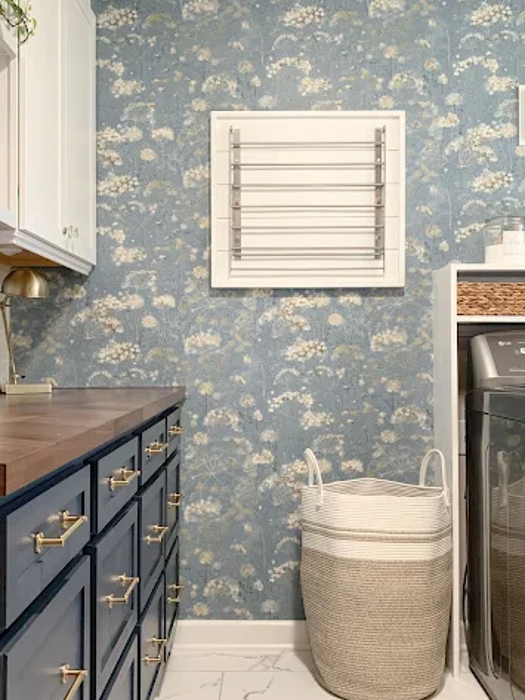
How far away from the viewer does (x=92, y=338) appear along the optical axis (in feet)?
9.46

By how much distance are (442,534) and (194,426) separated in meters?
0.97

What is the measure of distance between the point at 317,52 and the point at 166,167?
71 centimetres

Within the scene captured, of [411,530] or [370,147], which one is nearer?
[411,530]

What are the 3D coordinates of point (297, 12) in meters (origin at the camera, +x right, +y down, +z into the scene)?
(0.13, -1.25, 2.88)

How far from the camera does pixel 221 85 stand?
9.44 ft

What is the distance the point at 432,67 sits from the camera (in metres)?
2.89

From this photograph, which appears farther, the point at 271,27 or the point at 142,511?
the point at 271,27

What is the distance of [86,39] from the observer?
107 inches

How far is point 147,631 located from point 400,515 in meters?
0.84

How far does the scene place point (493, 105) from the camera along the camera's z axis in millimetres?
2891

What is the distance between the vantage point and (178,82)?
113 inches

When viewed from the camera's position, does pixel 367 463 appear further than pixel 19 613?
Yes

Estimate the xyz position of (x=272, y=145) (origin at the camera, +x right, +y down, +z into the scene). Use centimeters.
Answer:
(4, -76, 288)

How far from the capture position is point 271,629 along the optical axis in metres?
2.85

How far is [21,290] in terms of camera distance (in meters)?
2.41

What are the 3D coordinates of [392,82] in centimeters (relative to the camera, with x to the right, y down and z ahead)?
(49, -100, 288)

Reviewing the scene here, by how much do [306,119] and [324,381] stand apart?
3.19 feet

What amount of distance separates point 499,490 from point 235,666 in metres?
1.12

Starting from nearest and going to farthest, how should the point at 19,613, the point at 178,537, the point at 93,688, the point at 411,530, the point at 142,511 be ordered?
the point at 19,613
the point at 93,688
the point at 142,511
the point at 411,530
the point at 178,537

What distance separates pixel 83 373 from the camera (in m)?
2.88

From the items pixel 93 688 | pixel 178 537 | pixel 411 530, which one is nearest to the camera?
pixel 93 688

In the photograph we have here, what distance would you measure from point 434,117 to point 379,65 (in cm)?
28
